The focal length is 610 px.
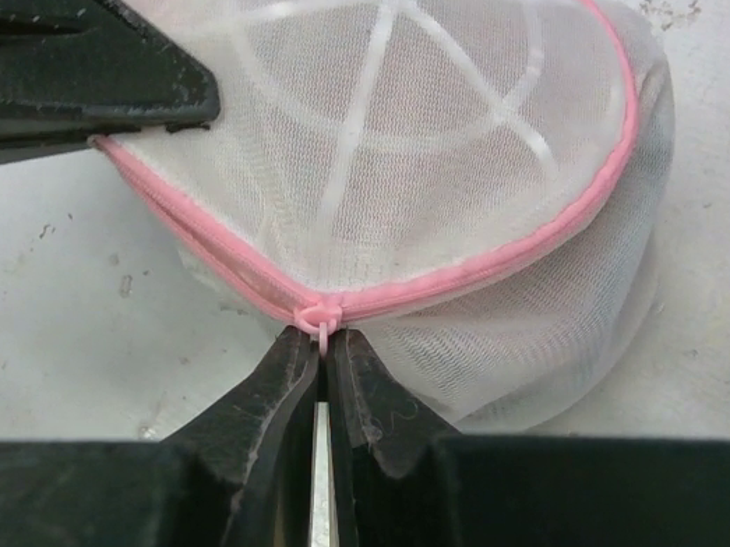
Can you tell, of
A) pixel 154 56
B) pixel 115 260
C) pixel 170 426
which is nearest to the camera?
pixel 154 56

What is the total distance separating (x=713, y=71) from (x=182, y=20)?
24.0 centimetres

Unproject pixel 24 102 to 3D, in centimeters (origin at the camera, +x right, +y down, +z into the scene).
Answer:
(-7.7, -3.9, 13.2)

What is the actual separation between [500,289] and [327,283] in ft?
0.16

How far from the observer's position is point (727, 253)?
25.3 centimetres

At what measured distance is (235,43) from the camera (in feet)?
0.51

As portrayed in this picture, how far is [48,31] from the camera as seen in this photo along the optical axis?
0.14 meters

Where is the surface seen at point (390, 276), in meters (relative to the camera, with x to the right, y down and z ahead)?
(0.006, 0.001, 0.148)

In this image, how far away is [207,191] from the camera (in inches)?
5.92

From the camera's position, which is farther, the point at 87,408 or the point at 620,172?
the point at 87,408

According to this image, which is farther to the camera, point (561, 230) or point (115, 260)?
point (115, 260)

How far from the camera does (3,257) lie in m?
0.32

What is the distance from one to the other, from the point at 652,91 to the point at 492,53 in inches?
2.11

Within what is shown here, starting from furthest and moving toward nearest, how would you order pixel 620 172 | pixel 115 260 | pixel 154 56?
pixel 115 260 > pixel 620 172 > pixel 154 56

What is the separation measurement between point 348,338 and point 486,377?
47 mm

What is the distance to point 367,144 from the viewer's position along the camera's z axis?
155 mm

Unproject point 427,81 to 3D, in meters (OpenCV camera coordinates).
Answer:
(0.016, -0.051, 0.160)

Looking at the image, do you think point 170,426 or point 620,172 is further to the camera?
point 170,426

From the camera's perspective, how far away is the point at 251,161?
15.2 centimetres

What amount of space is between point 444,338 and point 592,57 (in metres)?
0.09

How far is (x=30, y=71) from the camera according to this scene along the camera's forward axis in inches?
5.26

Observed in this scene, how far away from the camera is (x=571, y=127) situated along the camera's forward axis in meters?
0.17

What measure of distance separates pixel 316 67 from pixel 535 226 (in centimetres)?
7.0
